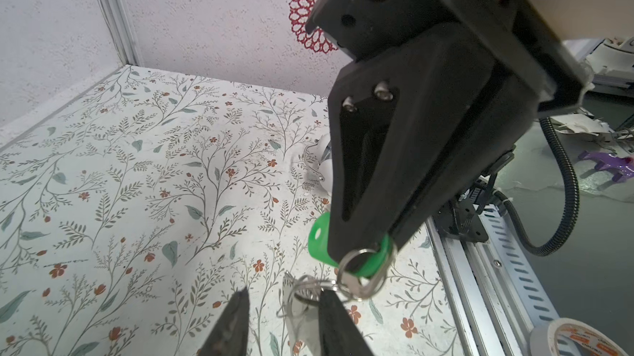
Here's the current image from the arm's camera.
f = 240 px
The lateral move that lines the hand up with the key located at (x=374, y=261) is 3.2 cm to the right.
